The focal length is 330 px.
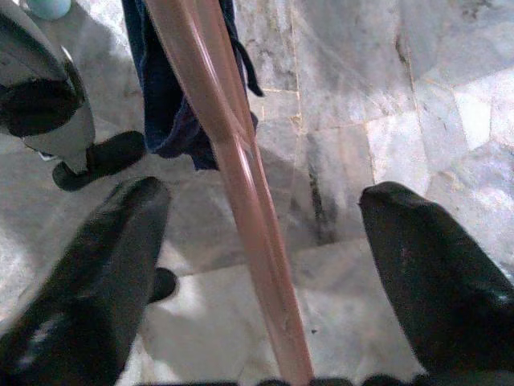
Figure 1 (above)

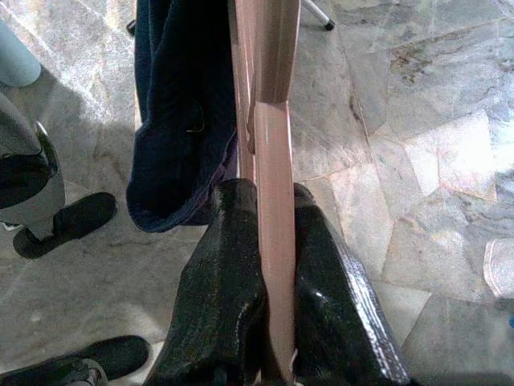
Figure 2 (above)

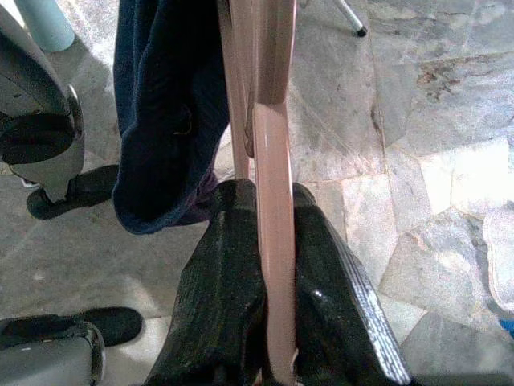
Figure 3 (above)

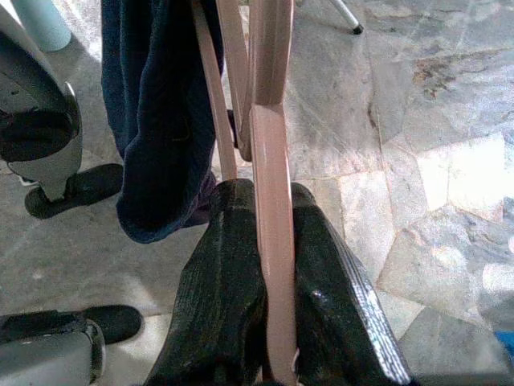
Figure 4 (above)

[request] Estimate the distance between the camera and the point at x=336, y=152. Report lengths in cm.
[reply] 89.0
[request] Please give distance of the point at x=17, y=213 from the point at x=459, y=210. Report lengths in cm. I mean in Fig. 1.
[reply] 100.2
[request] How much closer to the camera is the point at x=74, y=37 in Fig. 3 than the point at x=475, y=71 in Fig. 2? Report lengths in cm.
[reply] 38.7
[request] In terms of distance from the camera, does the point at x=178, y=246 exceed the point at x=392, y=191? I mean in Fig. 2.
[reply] no
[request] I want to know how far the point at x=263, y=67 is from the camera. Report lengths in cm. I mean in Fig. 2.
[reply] 6.3
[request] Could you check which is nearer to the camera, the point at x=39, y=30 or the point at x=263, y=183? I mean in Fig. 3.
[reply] point at x=263, y=183
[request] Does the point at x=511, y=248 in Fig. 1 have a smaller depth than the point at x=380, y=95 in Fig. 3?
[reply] yes
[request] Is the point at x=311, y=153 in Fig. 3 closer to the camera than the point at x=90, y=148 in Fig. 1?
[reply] no
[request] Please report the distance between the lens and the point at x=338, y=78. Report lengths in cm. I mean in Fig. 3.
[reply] 95.8
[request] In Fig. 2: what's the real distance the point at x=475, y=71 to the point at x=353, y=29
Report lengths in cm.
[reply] 48.0
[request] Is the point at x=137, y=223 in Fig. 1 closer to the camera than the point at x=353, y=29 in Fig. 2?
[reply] yes
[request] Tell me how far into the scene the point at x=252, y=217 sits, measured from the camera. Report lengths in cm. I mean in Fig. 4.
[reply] 6.9
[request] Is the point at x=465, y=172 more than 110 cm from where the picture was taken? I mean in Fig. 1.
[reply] no
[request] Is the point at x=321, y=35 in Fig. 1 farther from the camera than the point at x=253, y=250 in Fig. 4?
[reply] yes
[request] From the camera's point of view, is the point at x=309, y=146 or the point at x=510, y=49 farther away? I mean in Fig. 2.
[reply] point at x=510, y=49
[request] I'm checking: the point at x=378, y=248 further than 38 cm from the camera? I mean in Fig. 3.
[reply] yes
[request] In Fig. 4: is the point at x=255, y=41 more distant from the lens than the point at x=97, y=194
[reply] no
